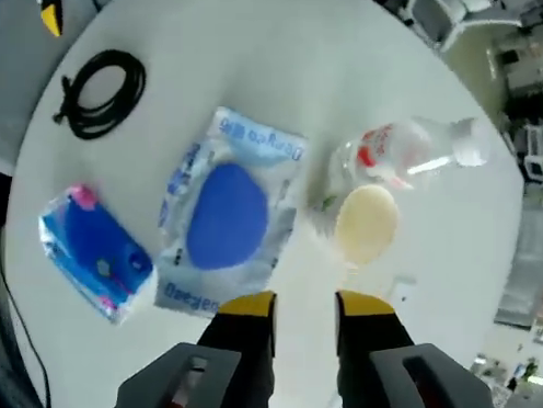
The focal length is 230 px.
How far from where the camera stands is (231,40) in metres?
0.229

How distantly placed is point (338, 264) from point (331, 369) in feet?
0.569

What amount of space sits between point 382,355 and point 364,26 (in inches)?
16.24

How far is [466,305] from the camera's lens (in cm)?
36.2

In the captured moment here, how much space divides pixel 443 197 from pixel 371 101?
211 millimetres

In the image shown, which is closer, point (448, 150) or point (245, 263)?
point (448, 150)

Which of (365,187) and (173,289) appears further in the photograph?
(173,289)

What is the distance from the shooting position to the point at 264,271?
9.21 inches

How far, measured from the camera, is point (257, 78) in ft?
0.784

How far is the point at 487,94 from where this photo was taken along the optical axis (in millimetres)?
1579

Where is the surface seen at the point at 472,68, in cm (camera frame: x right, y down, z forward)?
(219.3, -149.1, 150.6)

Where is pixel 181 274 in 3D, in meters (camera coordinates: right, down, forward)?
(-0.094, 0.073, 0.220)

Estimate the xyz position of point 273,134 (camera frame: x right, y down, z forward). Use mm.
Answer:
(1, -68, 220)

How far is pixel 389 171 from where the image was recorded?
0.164 metres

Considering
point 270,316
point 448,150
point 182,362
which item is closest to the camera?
point 182,362

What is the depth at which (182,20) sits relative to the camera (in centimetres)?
21.2

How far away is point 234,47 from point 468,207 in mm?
493

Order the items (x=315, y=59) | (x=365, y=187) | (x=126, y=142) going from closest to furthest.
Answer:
(x=365, y=187) < (x=126, y=142) < (x=315, y=59)

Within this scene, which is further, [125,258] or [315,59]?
[315,59]

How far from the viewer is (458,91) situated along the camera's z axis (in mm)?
333

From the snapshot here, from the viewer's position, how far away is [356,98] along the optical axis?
0.884ft

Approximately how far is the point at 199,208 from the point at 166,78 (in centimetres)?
15.1

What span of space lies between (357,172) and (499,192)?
1.799 ft
